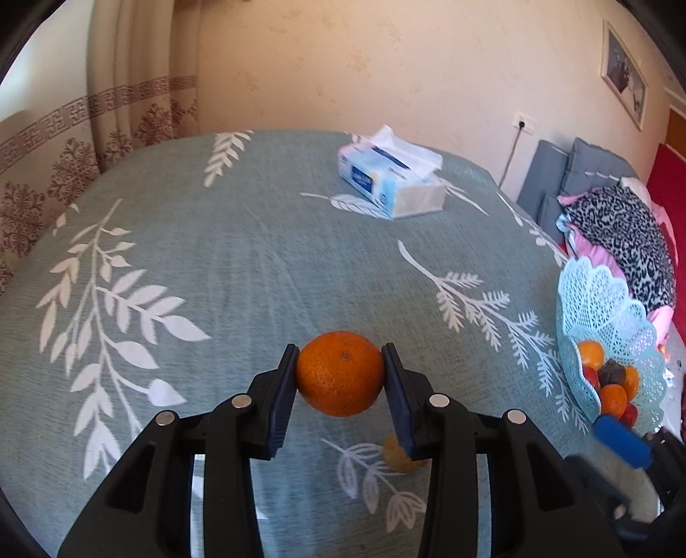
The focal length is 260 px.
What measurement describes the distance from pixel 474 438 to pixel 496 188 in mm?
515

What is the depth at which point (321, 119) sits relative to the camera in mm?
889

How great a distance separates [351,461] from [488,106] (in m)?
1.392

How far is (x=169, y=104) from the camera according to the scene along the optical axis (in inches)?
18.04

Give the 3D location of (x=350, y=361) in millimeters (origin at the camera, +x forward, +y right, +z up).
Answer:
(100, 4, -30)

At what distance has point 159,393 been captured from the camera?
0.127 m

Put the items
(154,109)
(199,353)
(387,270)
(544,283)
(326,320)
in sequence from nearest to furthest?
1. (199,353)
2. (326,320)
3. (387,270)
4. (544,283)
5. (154,109)

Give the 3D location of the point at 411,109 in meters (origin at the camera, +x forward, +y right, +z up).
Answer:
(0.898, 0.297, 0.726)

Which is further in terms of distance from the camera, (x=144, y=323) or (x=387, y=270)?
(x=387, y=270)

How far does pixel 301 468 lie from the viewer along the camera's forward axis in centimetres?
11.7

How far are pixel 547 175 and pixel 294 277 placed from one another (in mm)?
1592

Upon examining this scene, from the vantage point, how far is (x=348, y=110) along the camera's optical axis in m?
0.876

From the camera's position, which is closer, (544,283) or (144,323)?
(144,323)

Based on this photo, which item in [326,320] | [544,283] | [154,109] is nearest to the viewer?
[326,320]

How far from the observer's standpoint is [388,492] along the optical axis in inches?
4.34

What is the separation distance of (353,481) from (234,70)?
1129 mm

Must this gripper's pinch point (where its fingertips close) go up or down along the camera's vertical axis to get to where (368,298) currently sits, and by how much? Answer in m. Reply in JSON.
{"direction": "up", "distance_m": 0.023}

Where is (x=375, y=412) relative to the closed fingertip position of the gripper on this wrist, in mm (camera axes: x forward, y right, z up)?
(15, 22, -43)

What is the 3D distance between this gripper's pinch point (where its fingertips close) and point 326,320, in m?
0.058

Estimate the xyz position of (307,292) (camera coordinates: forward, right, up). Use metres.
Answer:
(0.201, -0.025, -0.007)

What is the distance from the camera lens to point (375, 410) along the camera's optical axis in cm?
14.6

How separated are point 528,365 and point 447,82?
1162 millimetres

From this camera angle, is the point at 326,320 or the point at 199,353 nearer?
the point at 199,353

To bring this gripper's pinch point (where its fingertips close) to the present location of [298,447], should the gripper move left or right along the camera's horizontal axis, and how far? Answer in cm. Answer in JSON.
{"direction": "left", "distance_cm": 2.3}

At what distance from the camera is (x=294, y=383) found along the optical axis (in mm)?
104

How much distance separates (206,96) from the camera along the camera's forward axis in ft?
2.371

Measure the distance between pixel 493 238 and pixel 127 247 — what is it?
1.399ft
